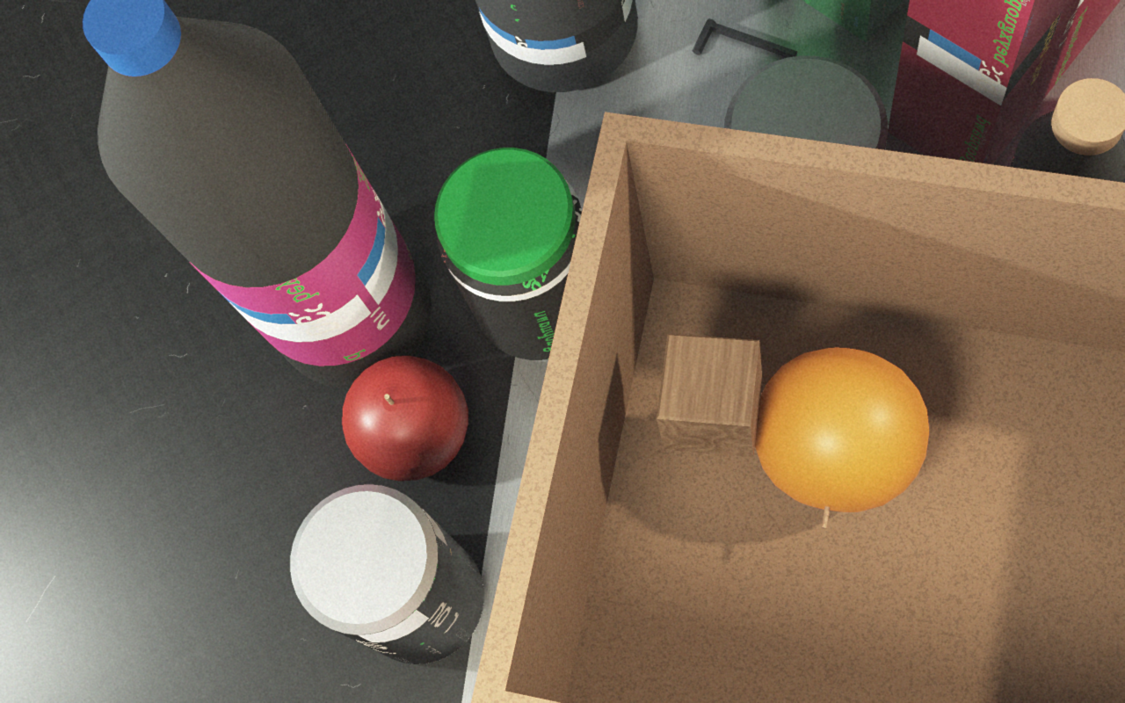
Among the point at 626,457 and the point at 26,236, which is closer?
the point at 626,457

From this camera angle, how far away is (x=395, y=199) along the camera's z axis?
0.840m

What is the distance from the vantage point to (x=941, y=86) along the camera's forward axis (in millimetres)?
731

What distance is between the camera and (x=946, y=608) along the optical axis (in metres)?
0.729

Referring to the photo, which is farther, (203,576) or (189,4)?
(189,4)

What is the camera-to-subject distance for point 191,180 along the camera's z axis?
0.577 metres

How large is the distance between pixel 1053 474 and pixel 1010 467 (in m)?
0.021

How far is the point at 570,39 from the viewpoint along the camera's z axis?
0.787 meters

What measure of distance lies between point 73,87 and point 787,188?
46.2 centimetres

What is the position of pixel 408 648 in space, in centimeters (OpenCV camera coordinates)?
(-7.2, 13.9, 69.9)

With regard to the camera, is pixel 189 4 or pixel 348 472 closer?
pixel 348 472

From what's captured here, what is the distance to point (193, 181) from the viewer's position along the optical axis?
57.7cm

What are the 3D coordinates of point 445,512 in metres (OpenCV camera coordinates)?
(-0.061, 0.084, 0.780)

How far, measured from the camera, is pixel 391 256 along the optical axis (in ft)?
2.396

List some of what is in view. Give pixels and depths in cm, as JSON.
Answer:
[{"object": "block", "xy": [710, 394], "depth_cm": 67.8}, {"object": "jar", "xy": [510, 244], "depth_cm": 68.5}]

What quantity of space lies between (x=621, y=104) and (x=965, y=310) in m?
0.224

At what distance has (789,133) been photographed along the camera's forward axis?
0.782 meters

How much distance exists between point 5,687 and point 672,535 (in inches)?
14.02
